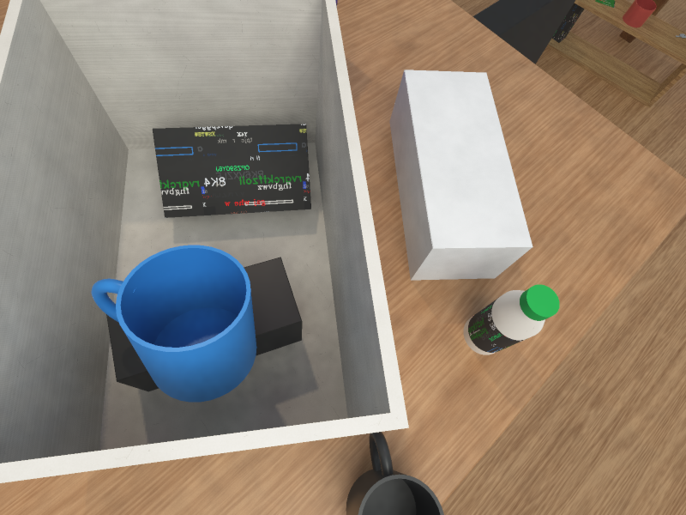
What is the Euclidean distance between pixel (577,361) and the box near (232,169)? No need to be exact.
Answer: From pixel (577,361) to the box near (232,169) it is 140 cm.
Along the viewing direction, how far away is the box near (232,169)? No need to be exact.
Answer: The photo places the box near (232,169) at a depth of 47 cm.
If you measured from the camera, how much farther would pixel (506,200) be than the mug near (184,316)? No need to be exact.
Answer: The extra depth of pixel (506,200) over the mug near (184,316) is 8 cm.
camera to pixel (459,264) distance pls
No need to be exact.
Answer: Looking through the camera, pixel (459,264) is about 46 cm away.
